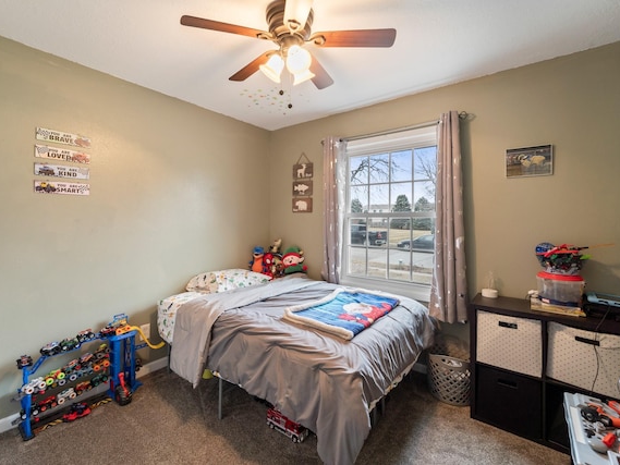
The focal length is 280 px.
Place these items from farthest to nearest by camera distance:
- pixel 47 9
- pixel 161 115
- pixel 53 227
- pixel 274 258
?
pixel 274 258
pixel 161 115
pixel 53 227
pixel 47 9

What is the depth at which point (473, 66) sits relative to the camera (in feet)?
7.07

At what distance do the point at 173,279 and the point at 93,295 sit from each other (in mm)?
638

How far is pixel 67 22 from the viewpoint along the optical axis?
162 cm

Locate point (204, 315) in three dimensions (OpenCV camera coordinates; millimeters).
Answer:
(-742, 579, 1949)

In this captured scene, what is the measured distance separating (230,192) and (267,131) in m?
1.01

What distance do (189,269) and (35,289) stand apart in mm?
1116

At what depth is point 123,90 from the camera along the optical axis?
2.29m

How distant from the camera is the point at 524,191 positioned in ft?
7.01

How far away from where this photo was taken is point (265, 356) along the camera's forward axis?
1.61 metres

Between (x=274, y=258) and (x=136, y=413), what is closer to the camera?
(x=136, y=413)

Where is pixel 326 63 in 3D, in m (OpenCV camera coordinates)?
(0.11, -1.24, 2.09)

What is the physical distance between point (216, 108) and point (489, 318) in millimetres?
2998

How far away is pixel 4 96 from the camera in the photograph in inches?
68.8

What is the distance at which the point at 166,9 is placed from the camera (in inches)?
60.6

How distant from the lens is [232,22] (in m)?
1.66

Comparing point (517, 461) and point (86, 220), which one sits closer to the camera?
point (517, 461)

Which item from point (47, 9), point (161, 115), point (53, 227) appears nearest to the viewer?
point (47, 9)

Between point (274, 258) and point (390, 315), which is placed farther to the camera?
point (274, 258)

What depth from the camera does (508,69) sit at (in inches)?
85.7

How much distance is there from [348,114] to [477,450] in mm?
2873

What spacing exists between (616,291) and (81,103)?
3.89m

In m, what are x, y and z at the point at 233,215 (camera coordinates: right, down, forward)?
(-0.88, -0.20, 3.19)
